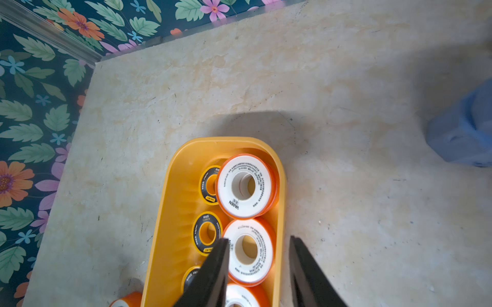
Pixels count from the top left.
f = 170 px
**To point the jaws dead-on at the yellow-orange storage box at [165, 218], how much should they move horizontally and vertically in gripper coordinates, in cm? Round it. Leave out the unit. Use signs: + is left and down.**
(11, 9)

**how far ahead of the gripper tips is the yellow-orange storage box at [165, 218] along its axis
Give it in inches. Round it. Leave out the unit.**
4

